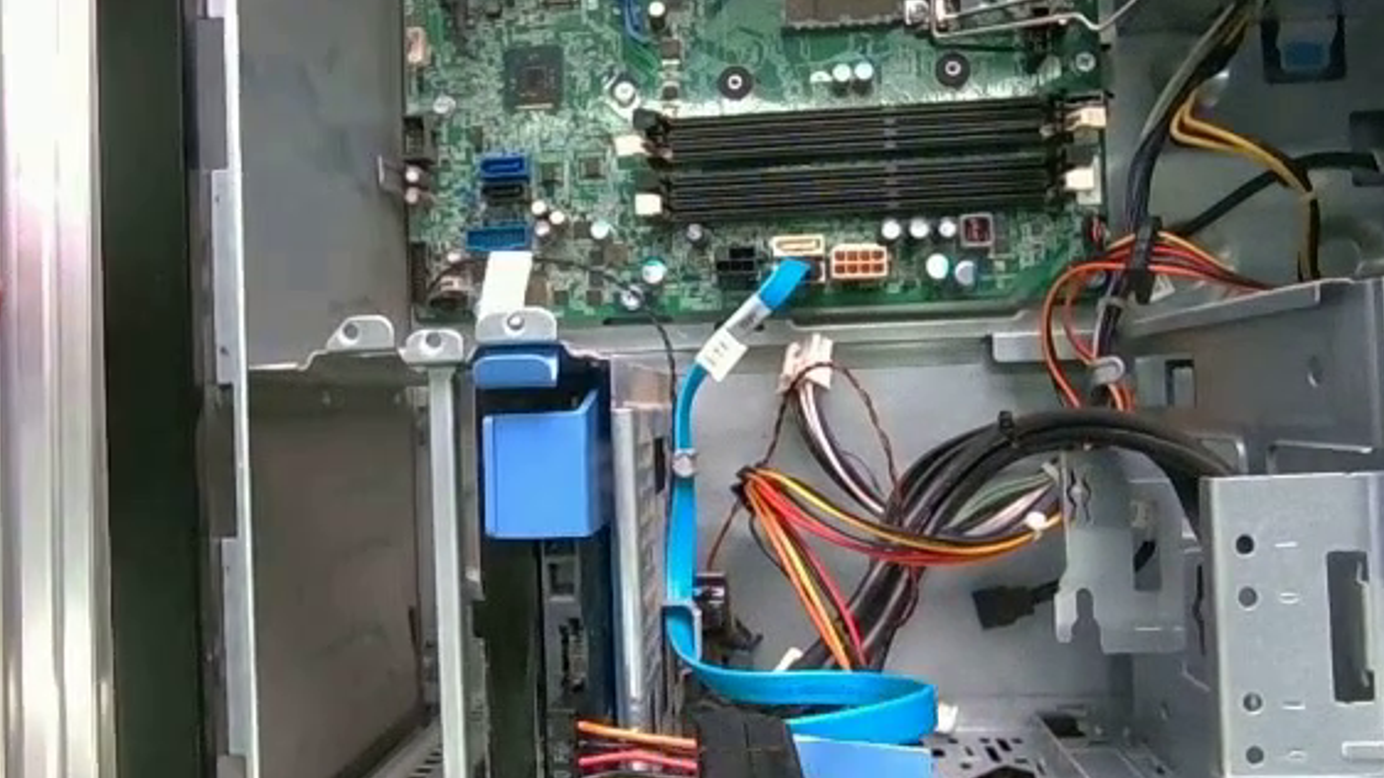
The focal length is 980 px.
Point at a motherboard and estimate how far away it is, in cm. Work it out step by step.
Position in the image: (740, 25)
Edges: (407, 50), (1102, 50)
Span in pixels = 1102 - 407 = 695 px
Real span ≈ 24.2 cm
Distance = focal length × real span / span in pixels = 980 × 24.2 / 695 = 34.1 cm
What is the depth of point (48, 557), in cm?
38.7
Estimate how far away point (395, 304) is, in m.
0.344
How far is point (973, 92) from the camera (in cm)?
33.4
